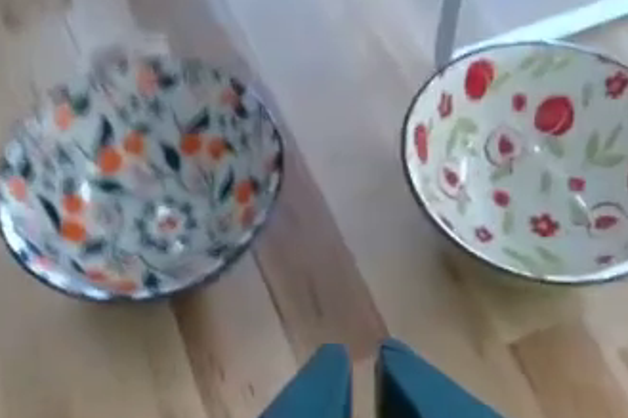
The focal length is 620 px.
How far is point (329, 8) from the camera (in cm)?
37.6
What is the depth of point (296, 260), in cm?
29.9
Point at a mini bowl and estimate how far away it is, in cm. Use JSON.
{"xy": [140, 165], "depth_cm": 30.9}
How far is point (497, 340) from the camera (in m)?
0.277
